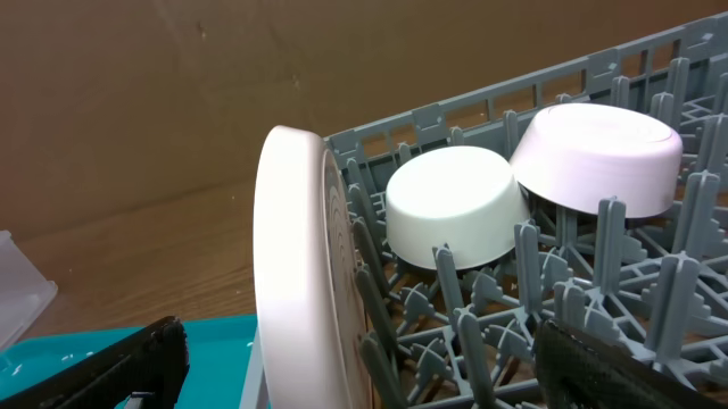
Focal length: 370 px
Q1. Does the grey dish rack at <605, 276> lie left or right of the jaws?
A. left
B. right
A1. B

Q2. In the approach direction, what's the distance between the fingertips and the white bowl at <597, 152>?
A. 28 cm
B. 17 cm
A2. B

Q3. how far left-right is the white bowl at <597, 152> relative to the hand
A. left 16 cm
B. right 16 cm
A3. B

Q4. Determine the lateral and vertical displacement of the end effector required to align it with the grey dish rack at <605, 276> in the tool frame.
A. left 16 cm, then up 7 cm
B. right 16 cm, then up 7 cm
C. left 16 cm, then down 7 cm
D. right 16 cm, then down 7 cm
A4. D

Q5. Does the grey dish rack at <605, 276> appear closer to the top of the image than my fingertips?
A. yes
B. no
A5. A

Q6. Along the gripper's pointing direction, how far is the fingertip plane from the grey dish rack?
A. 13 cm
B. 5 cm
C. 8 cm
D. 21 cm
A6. A

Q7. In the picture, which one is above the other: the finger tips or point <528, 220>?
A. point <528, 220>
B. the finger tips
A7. A

